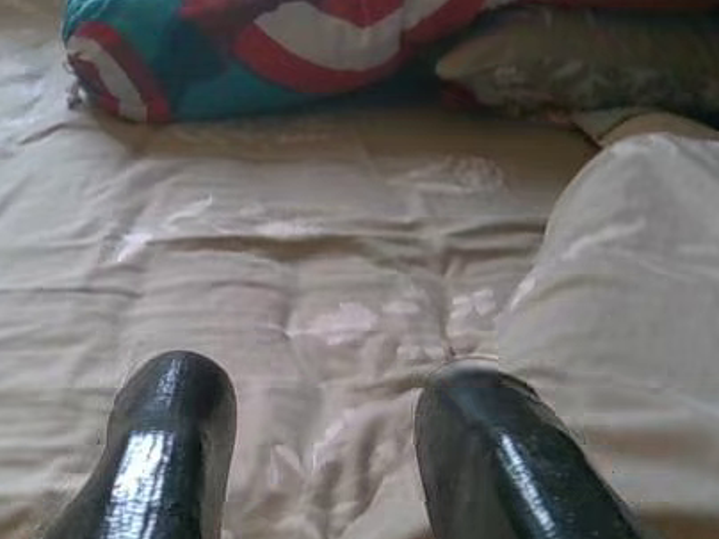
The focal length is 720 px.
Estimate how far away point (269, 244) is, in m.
0.717
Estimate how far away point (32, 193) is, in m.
0.772
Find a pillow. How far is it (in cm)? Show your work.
Pixel: (525, 61)
Edge pixels: (596, 11), (599, 107)
Apparent span = sqrt((599 - 596)**2 + (107 - 11)**2) = 96 px
True span ~ 11.5 cm
Distance from the camera = focal length * true span / apparent span = 720 * 11.5 / 96 = 86.2 cm
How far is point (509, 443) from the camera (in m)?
0.076
